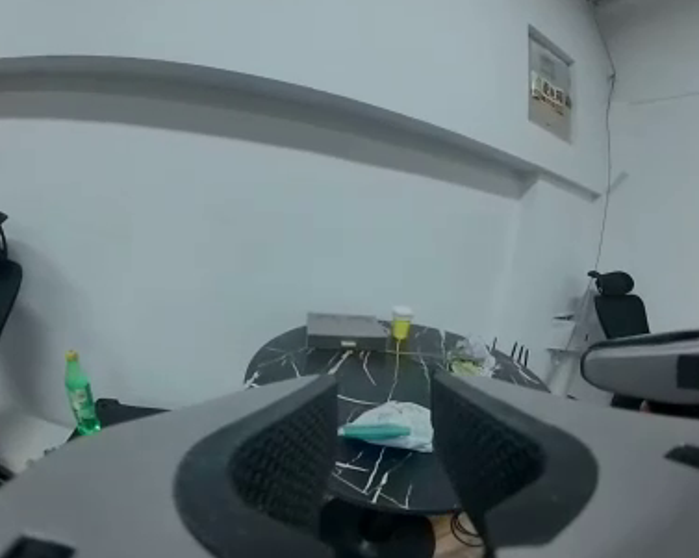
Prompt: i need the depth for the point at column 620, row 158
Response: about 1.197 metres

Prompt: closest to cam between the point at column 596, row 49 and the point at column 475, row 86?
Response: the point at column 475, row 86

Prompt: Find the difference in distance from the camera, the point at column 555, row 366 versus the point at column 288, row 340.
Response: about 0.710 metres

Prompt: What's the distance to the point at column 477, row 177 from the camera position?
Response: about 1.152 metres

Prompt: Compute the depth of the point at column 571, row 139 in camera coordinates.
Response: about 1.157 metres

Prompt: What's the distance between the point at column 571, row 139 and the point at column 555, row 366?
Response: about 1.437 metres

